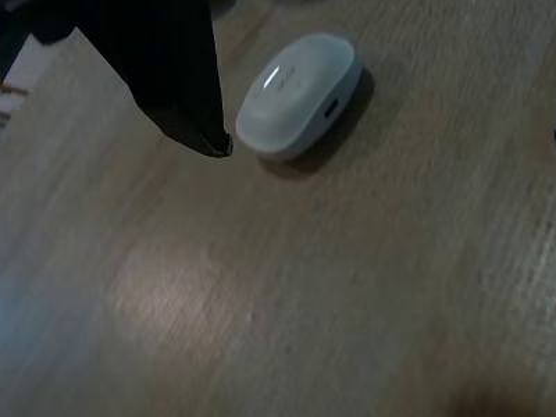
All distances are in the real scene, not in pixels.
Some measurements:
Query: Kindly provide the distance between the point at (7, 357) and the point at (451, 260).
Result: Approx. 25.5 centimetres.
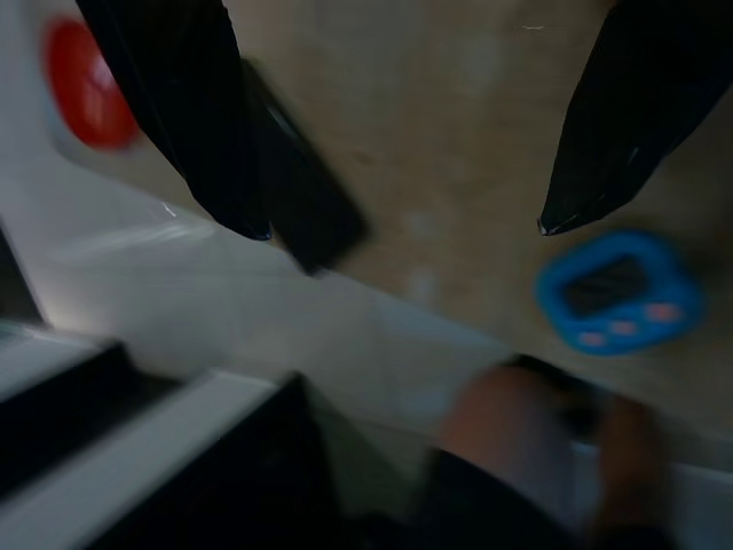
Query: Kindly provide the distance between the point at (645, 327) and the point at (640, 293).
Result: Approx. 1.8 centimetres.
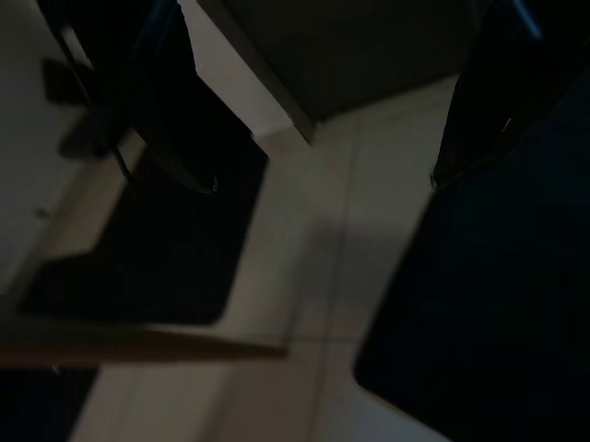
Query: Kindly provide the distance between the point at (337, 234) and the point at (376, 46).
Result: Approx. 44.7 centimetres.
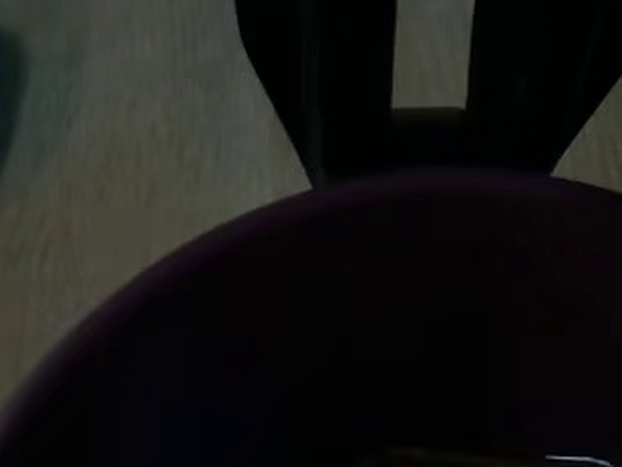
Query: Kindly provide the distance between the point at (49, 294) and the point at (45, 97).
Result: Approx. 5.5 centimetres.
